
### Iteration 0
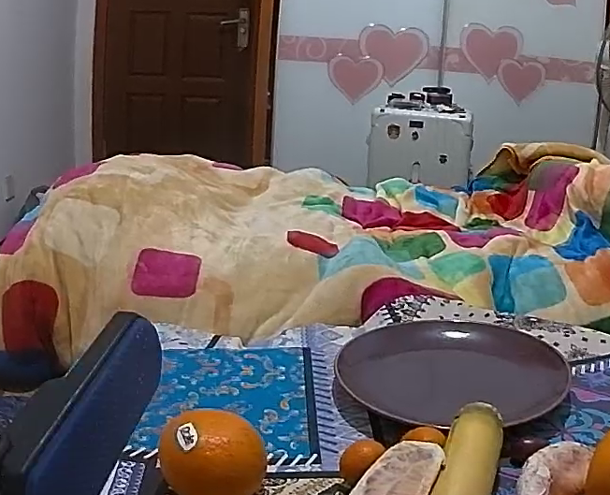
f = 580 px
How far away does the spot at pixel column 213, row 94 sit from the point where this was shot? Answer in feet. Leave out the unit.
9.1

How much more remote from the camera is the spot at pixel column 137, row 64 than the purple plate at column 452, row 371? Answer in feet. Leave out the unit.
7.4

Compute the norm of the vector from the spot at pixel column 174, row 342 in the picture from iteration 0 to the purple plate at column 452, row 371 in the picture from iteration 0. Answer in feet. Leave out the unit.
1.0


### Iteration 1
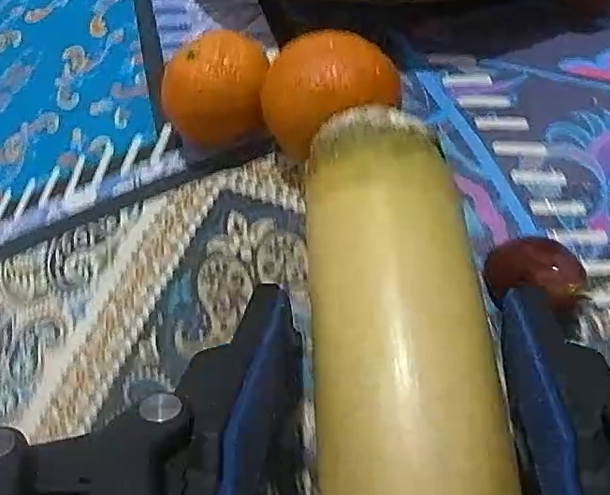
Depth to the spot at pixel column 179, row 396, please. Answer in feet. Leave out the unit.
0.3

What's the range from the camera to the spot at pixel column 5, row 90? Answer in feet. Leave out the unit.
0.7


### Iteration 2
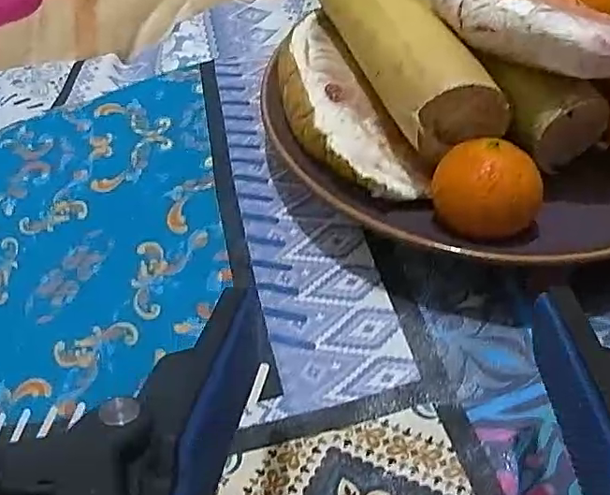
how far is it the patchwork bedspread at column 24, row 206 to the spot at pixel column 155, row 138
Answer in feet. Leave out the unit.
0.2

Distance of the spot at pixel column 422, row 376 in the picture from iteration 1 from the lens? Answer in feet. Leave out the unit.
0.3

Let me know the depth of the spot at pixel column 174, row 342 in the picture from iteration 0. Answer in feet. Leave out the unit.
2.0


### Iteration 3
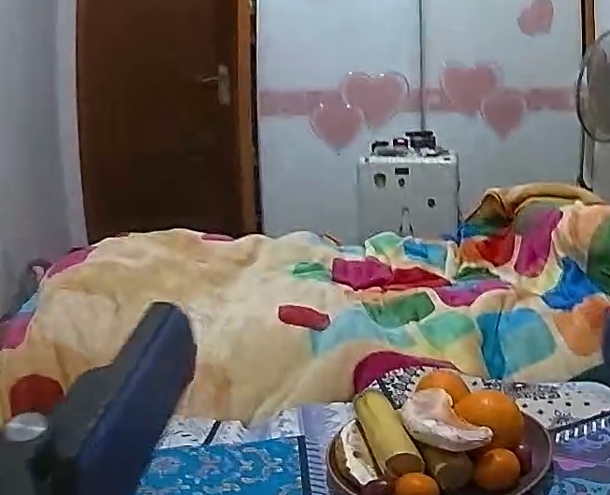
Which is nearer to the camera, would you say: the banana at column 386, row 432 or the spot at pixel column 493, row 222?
banana at column 386, row 432

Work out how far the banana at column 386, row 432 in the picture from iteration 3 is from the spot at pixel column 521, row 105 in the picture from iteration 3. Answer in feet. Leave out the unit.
7.0

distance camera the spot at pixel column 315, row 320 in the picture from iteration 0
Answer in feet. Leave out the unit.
2.3

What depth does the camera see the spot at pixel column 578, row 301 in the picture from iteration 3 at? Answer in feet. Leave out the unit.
2.8

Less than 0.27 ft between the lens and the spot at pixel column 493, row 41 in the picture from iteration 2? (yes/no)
No.

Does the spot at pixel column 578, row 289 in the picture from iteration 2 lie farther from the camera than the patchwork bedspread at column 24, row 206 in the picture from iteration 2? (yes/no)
No.

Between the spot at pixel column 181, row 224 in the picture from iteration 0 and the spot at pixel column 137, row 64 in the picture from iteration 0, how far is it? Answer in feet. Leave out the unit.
7.1

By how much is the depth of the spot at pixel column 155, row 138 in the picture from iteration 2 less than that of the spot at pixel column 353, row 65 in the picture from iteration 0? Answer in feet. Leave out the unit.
6.4

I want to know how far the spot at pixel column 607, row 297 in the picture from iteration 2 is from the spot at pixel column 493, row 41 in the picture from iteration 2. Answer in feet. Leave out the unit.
0.3

